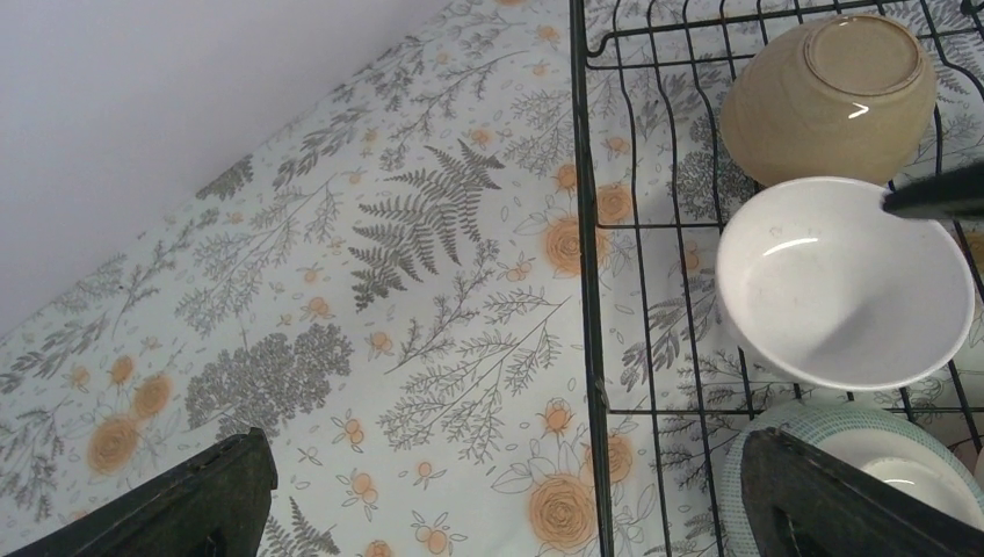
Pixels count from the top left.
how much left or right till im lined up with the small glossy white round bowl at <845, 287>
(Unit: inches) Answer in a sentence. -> The lateral shift required before the jaws line up with the small glossy white round bowl at <845, 287> is 7.8 inches right.
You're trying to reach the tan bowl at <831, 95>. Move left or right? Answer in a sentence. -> The lateral correction needed for the tan bowl at <831, 95> is to the right.
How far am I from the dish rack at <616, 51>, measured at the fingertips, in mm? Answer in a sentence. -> The dish rack at <616, 51> is located 396 millimeters from the end effector's fingertips.
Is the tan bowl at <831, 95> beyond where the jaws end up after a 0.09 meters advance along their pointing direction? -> yes
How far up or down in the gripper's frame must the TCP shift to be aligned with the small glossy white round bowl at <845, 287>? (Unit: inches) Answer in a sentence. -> The up/down offset of the small glossy white round bowl at <845, 287> from the tool axis, in the gripper's own frame, is 2.1 inches down.
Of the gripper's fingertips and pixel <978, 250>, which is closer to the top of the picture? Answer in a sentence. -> Pixel <978, 250> is closer to the top edge than the gripper's fingertips.
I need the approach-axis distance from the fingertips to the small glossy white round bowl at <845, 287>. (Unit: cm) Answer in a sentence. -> Along the tool axis, the small glossy white round bowl at <845, 287> sits beyond the tool tip by 18.7 centimeters.
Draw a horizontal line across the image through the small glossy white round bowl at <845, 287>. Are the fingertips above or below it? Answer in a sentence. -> The fingertips appear below the small glossy white round bowl at <845, 287> in the image.
